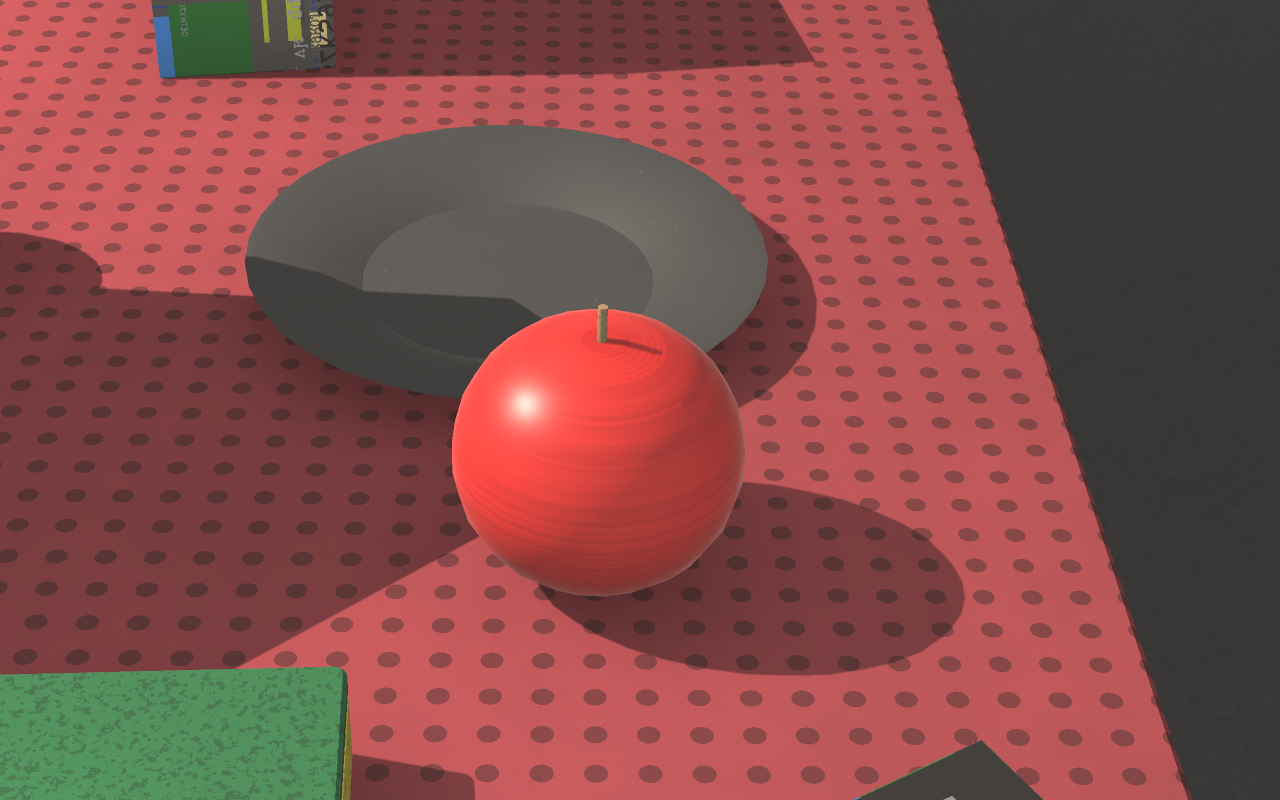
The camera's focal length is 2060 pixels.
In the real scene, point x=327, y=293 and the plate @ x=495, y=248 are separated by six centimetres, point to point.
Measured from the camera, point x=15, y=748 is forty-six centimetres away.
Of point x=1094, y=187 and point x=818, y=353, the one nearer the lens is point x=818, y=353.
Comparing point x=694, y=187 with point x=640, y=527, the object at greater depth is point x=694, y=187.
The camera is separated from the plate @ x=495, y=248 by sixty-nine centimetres.
